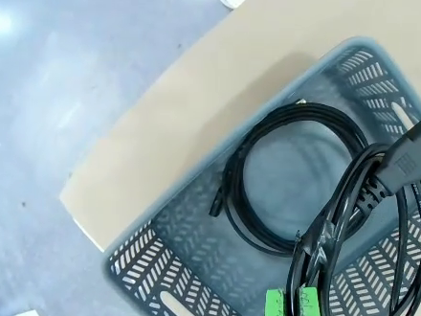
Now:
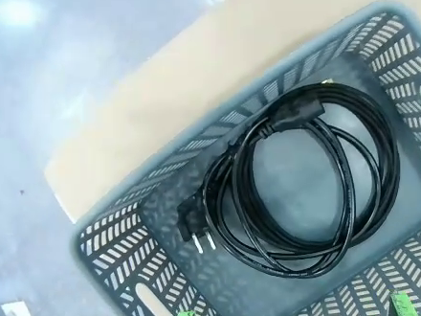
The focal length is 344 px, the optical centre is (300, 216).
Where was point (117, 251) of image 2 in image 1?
[140, 266]
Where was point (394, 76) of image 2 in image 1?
[369, 91]
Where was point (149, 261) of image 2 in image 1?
[168, 270]
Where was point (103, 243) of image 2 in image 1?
[128, 261]
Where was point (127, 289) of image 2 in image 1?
[154, 298]
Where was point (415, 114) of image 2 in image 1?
[390, 122]
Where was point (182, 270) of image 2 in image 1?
[196, 273]
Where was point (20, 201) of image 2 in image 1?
[23, 214]
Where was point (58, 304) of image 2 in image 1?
[70, 309]
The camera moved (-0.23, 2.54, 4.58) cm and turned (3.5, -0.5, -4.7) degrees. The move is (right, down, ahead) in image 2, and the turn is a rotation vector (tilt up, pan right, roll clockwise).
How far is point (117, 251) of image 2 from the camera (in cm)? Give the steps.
Match in image 1: (140, 266)
Lens distortion: too large to triangulate
Depth ≈ 26.9 cm
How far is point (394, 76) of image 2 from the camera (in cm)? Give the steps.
Match in image 1: (369, 91)
Lens distortion: too large to triangulate
Depth ≈ 27.3 cm
